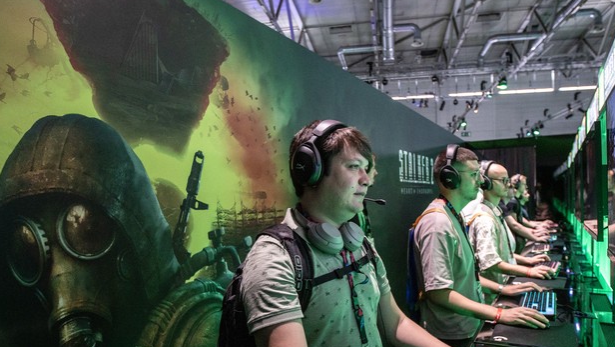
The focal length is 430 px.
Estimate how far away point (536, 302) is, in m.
2.492
